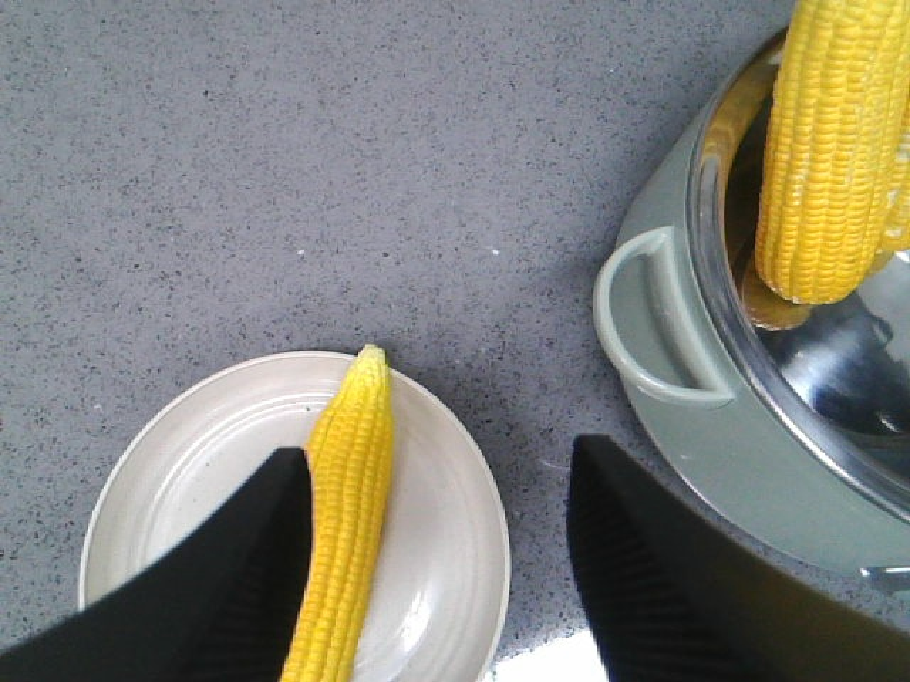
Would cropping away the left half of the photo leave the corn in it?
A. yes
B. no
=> A
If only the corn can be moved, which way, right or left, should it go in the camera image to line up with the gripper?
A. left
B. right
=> A
